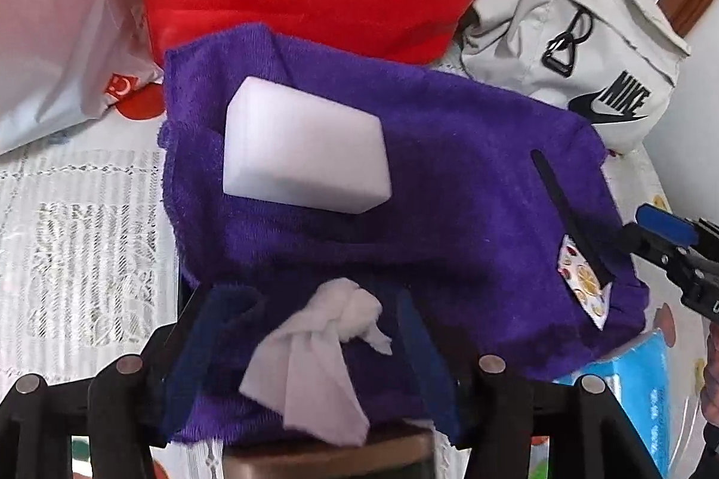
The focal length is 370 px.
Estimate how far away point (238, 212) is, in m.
0.17
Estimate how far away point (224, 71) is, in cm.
19.9
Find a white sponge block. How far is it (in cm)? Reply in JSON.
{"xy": [304, 157], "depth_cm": 16.5}
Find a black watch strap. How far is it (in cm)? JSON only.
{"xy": [570, 223], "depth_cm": 25.2}
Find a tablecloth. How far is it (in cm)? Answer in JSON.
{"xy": [18, 262], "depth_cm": 15.7}
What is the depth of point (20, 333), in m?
0.14
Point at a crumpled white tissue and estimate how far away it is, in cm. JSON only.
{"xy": [321, 351], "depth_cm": 14.2}
